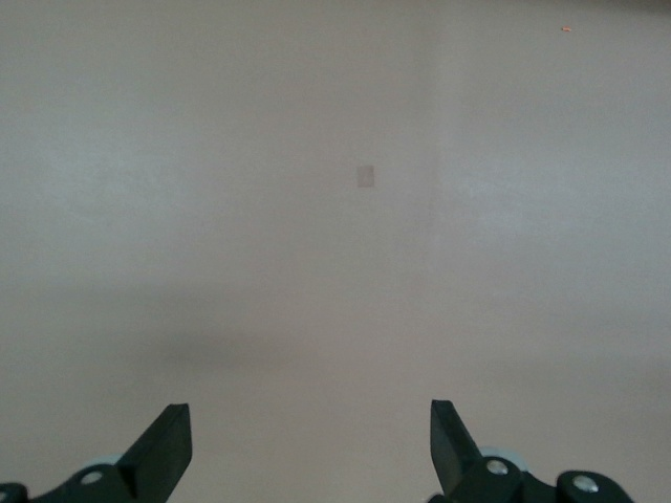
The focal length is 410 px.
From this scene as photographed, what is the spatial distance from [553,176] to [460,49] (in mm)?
216

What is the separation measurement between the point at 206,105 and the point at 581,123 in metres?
0.52

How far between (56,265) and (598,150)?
0.78 metres

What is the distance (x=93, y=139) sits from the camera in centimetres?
55.8

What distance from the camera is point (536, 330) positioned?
0.58m

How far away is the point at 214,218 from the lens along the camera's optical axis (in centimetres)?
56.6

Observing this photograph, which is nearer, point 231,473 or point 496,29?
point 496,29

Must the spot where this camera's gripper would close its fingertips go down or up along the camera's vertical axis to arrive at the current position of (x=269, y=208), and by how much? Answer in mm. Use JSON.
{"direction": "up", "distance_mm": 129}

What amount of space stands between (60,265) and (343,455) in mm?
487

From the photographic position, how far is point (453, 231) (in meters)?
0.57

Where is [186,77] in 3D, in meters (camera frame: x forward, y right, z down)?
(0.552, -0.209, -0.245)

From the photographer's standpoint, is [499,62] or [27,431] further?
[27,431]

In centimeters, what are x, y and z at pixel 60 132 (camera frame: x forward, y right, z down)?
(55.7, -38.5, -17.1)

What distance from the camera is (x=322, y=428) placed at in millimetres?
586

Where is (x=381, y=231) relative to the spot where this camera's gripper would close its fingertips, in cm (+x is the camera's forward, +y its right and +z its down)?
(40.2, 6.9, -9.7)

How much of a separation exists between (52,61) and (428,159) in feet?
1.74

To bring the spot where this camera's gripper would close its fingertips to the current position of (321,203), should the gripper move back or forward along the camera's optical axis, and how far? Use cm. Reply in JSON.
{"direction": "forward", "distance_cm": 40.0}

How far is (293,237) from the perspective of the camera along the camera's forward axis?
22.33 inches

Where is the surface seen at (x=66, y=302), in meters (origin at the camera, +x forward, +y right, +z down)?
(0.573, -0.387, 0.066)

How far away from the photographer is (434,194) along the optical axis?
22.17 inches

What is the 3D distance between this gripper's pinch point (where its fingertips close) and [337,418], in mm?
455

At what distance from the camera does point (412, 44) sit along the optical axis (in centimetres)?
54.9

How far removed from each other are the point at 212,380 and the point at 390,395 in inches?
10.11

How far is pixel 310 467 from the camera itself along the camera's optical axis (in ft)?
1.94
